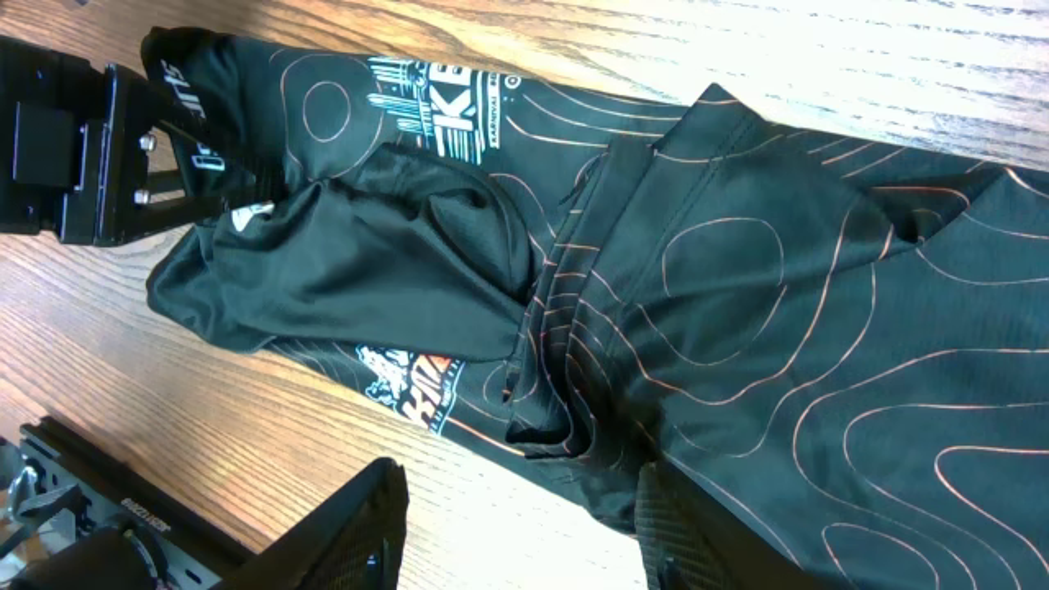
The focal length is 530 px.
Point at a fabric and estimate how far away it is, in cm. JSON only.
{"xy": [723, 294], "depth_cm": 20.8}
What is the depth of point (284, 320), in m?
0.286
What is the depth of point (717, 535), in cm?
6.5
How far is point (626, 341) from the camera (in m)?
0.227
